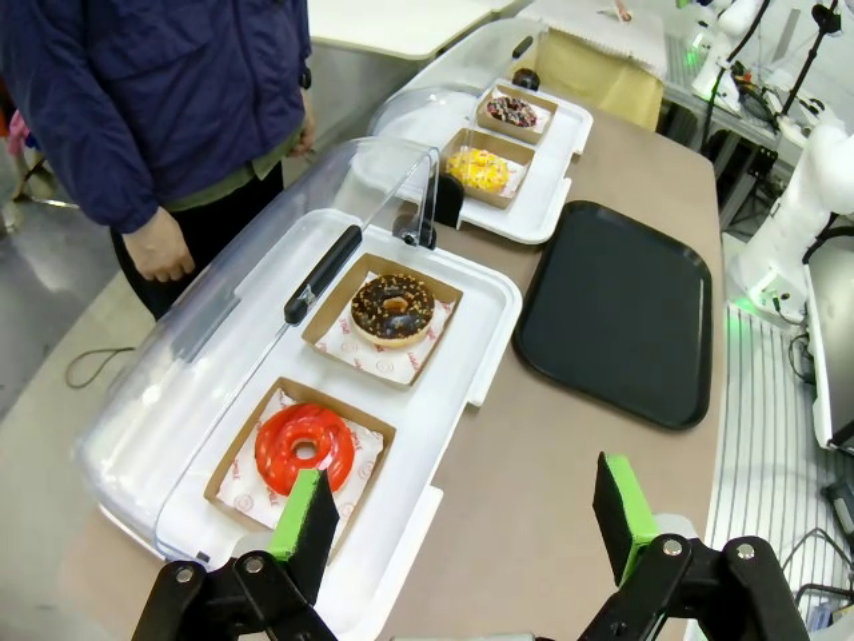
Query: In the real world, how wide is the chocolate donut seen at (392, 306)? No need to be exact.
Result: 9 cm
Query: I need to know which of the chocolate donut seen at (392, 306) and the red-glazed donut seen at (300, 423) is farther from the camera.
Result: The chocolate donut
